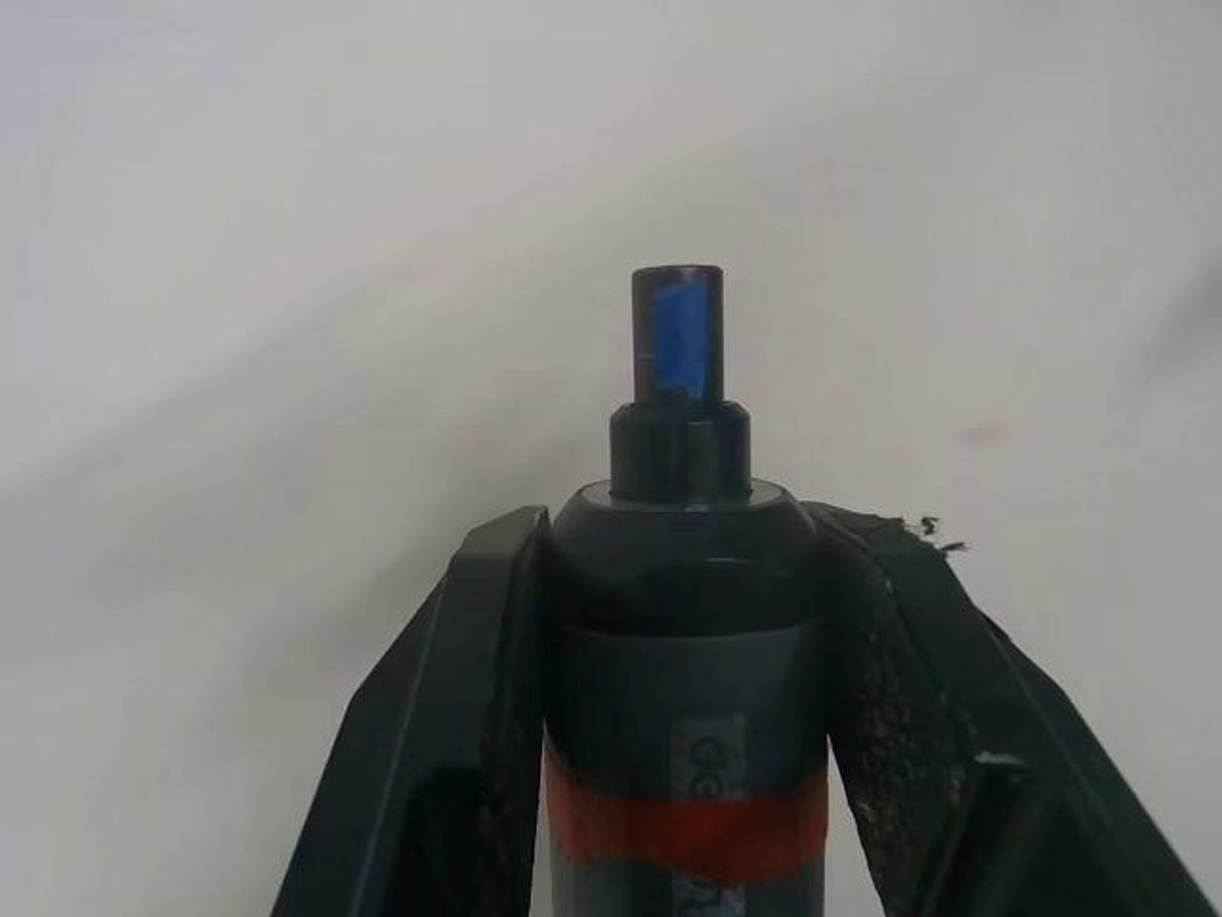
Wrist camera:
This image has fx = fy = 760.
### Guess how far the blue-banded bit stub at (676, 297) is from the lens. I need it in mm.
80 mm

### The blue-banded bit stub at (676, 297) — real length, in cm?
1.4 cm

